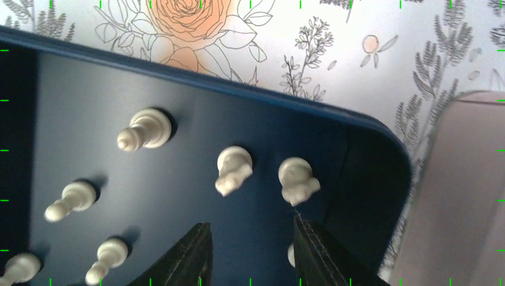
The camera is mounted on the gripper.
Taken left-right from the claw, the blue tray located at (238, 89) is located 0.006 metres left.
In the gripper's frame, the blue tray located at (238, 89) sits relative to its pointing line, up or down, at 0.055 metres up.
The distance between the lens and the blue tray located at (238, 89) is 0.072 metres.
